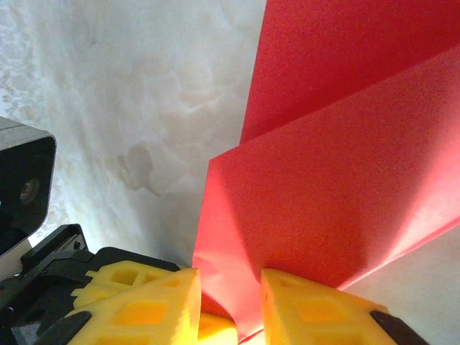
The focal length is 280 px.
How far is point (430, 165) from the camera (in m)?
0.054
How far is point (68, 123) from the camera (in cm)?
21.9
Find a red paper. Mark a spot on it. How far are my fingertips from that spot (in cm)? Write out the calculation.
Where the fingertips would meet: at (232, 282), depth ≈ 9.3 cm
Red paper: at (321, 199), depth ≈ 6.7 cm
Forward = object depth - fingertip depth = 6.7 - 9.3 = -2.6 cm
Right of the fingertips ≈ 2.1 cm
Down from the fingertips ≈ -3.0 cm
Straight-line distance = sqrt(forward^2 + right^2 + down^2) = sqrt((-2.6)^2 + 2.1^2 + (-3.0)^2) = 4.5 cm
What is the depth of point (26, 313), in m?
0.102
